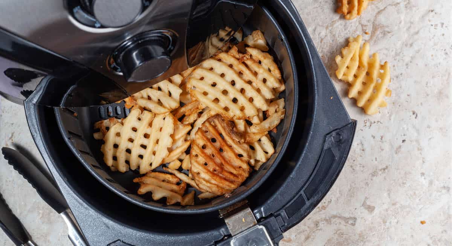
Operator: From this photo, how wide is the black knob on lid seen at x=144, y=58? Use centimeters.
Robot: Approximately 3.8 centimeters.
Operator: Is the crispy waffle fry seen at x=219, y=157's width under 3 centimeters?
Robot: No.
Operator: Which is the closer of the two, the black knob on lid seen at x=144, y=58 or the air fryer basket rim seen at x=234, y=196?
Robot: I'd say the black knob on lid.
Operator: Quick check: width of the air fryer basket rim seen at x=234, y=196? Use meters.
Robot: My estimate is 0.178 meters.
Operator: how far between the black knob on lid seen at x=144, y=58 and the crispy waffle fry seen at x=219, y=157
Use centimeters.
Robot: Around 15.5 centimeters, point to point.
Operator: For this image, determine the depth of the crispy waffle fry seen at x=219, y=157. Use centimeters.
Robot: Close to 52.7 centimeters.
